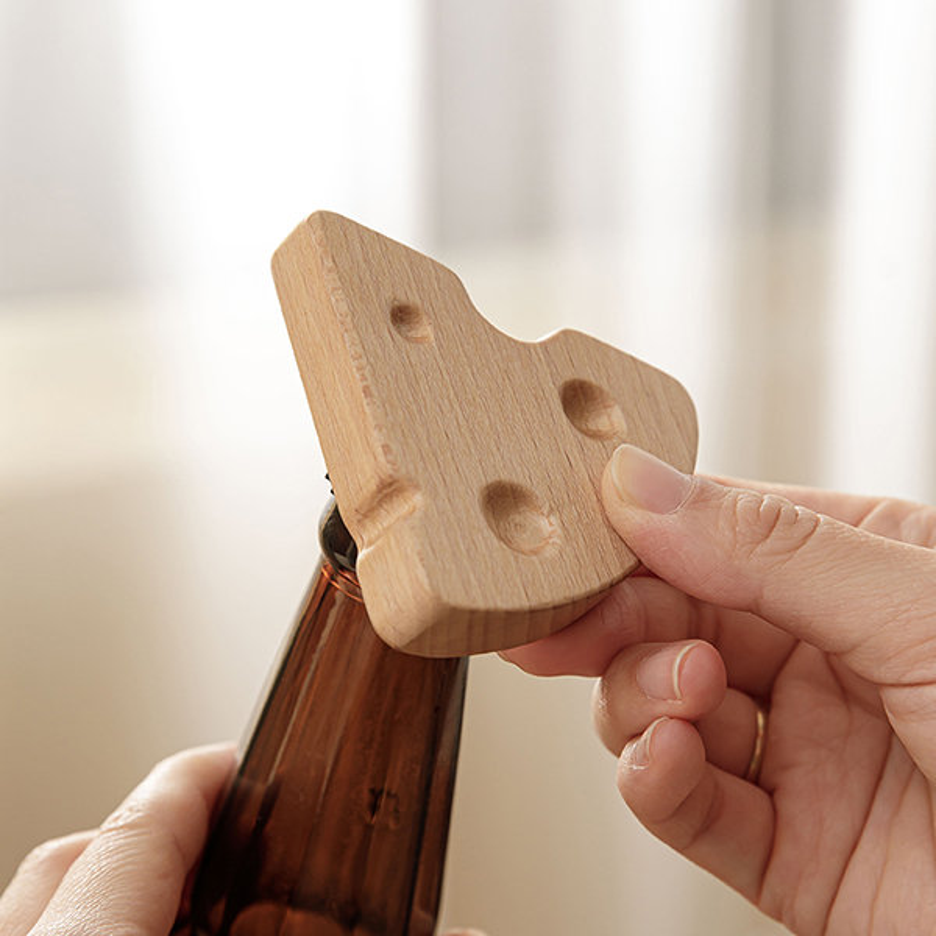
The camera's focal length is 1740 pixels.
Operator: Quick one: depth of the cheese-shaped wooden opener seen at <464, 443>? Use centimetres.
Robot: Depth: 25.6 cm.
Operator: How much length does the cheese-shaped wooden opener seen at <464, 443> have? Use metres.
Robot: It's about 0.070 m long.
